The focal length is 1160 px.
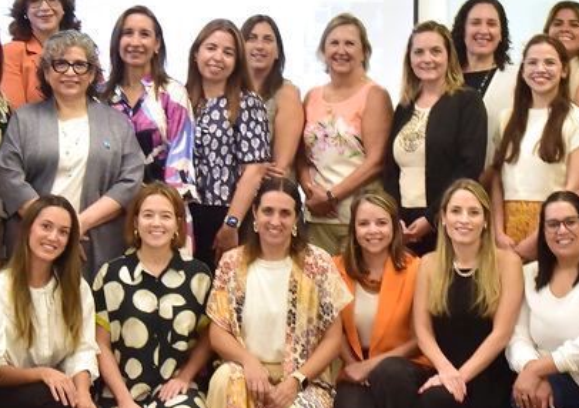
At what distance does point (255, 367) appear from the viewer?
13.2ft

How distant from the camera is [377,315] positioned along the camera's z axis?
171 inches

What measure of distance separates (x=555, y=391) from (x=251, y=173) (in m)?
1.38

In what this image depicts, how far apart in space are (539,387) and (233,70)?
5.42 ft

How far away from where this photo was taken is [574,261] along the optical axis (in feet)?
13.4

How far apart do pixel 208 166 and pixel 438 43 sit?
39.8 inches

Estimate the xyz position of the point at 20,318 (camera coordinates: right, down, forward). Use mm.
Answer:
(-915, 391, 3926)

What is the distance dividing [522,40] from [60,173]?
3.12m

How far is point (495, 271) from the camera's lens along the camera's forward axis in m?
4.20

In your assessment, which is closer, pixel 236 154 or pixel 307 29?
pixel 236 154

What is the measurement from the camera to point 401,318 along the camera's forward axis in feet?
14.2

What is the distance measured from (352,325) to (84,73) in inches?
53.6

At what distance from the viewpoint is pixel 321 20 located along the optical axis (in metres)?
6.42

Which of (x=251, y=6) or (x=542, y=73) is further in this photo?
(x=251, y=6)

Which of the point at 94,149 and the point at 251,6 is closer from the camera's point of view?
the point at 94,149

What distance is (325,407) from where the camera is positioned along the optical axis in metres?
4.09

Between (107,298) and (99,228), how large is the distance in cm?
30

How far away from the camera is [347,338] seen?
438 centimetres

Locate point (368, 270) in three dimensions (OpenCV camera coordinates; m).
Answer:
(0.30, 0.25, 4.40)

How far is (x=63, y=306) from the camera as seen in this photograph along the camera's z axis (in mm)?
3960

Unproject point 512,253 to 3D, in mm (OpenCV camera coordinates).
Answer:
(813, 180, 4238)
